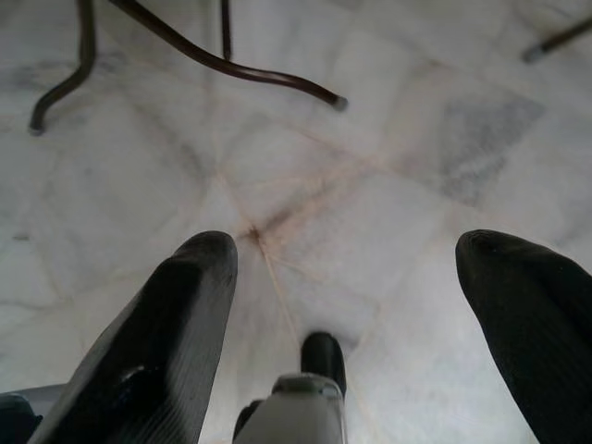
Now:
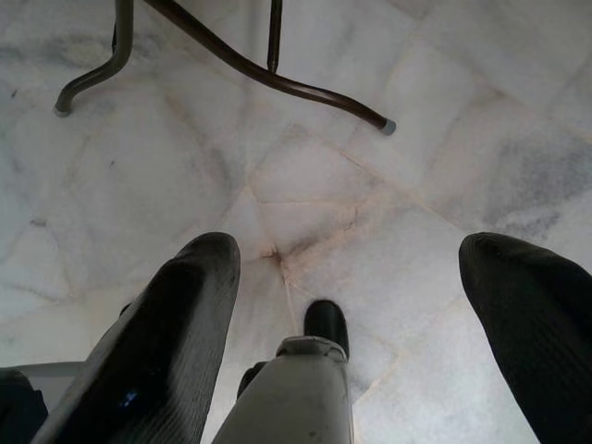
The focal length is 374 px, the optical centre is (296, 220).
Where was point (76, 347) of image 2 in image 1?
[68, 351]
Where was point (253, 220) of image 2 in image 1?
[228, 204]
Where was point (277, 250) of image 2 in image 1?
[254, 228]
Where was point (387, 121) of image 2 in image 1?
[338, 97]
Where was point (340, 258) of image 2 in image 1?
[314, 226]
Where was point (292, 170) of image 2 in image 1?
[259, 154]
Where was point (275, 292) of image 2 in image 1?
[256, 267]
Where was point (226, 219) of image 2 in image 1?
[202, 207]
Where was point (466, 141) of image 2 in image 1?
[413, 107]
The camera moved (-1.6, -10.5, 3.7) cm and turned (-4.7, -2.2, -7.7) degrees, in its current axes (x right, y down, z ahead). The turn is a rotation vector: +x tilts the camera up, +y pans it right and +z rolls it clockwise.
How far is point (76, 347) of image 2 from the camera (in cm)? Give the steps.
In image 1: (68, 351)
Lens distortion: small
With the camera's turn undone = (68, 351) rotated by (4.7, 2.2, 7.7) degrees = (79, 286)
Parallax in y = 286 − 347 = -61 px
Pixels from centre = 286 − 220 = 66 px
Depth = (focal length × move down − pixels from centre × move ahead) / parallax = (374 × (-10.5) − 66 × 3.7) / (-61) = (-3927 − 244.2) / (-61) = -4171.2 / (-61) = 68.4 cm
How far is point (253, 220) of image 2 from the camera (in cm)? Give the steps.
In image 1: (228, 204)
Lens distortion: small
With the camera's turn undone = (228, 204) rotated by (4.7, 2.2, 7.7) degrees = (247, 165)
Parallax in y = 165 − 220 = -55 px
Pixels from centre = 165 − 220 = -55 px
Depth = (focal length × move down − pixels from centre × move ahead) / parallax = (374 × (-10.5) − (-55) × 3.7) / (-55) = (-3927 − (-203.5)) / (-55) = -3723.5 / (-55) = 67.7 cm
